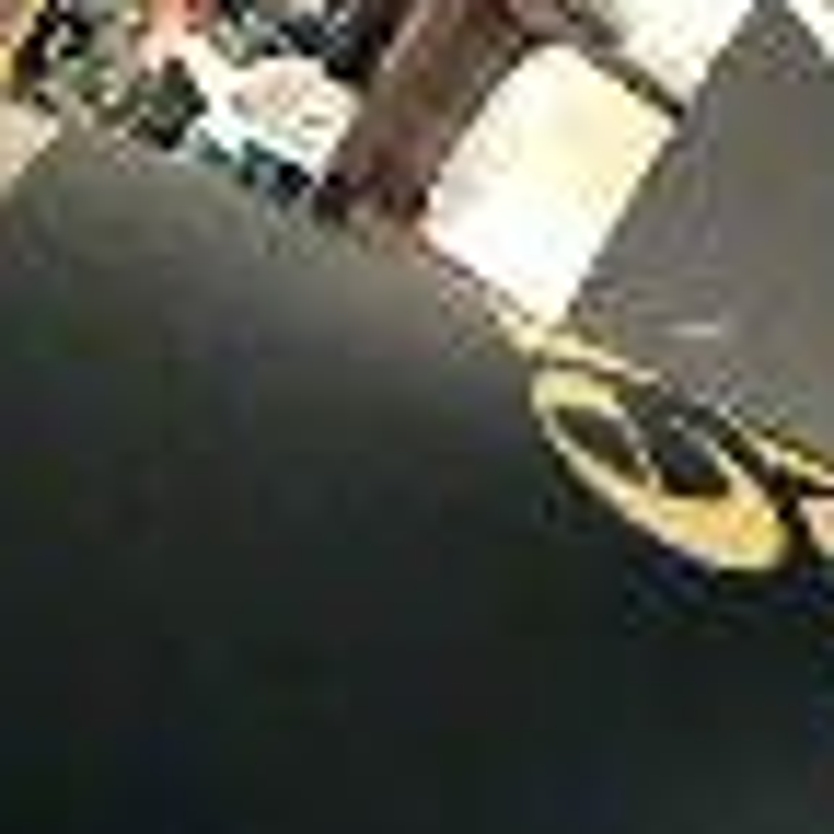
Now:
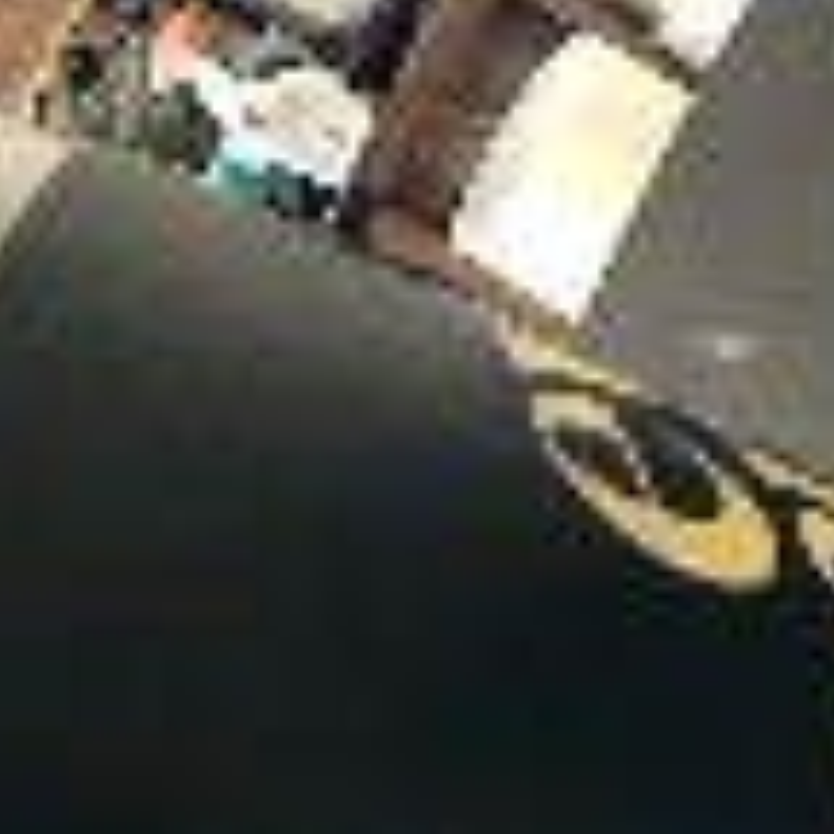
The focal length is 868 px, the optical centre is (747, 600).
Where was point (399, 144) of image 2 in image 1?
[377, 134]
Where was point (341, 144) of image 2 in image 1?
[322, 131]
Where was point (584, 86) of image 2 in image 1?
[561, 97]
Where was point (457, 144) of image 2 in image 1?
[431, 138]
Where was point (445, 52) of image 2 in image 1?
[425, 51]
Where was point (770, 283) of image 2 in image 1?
[741, 287]
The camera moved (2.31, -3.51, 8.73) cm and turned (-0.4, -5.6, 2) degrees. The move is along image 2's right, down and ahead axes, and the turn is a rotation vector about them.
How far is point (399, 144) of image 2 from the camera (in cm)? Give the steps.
Match in image 1: (377, 134)
Lens distortion: too large to triangulate
Depth by eye ≈ 89.7 cm
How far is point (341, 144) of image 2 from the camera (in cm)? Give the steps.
Match in image 1: (322, 131)
Lens distortion: too large to triangulate
Depth by eye ≈ 87.9 cm
